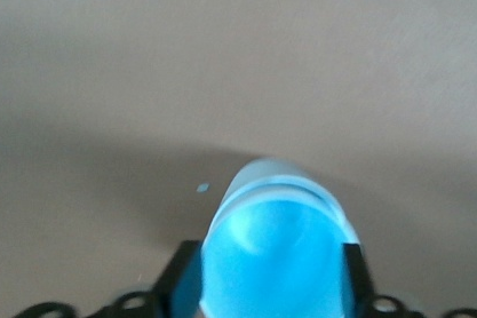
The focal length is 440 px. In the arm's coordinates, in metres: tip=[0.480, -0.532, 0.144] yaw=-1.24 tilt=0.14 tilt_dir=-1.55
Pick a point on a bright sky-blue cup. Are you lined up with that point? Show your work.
Bright sky-blue cup: at (280, 229)
Where the gripper would land: (256, 176)
Error right in the picture ≈ 0.014 m
Error up in the picture ≈ -0.027 m
Picture right, in the arm's axes = (cos(yaw), sin(yaw)) = (cos(-1.24), sin(-1.24)) = (0.325, -0.946)
Picture up, in the arm's axes = (-sin(yaw), cos(yaw)) = (0.946, 0.325)
Move = error right × picture right + error up × picture up = 0.014 × (0.325, -0.946) + (-0.027) × (0.946, 0.325) = (-0.021, -0.022) m
Goal = tip + move = (0.480, -0.532) + (-0.021, -0.022) = (0.459, -0.554) m
Length of the move = √((-0.021)² + (-0.022)²) = 0.030 m
Lined up (within 0.02 m)? 0.030 ≥ 0.02, so no
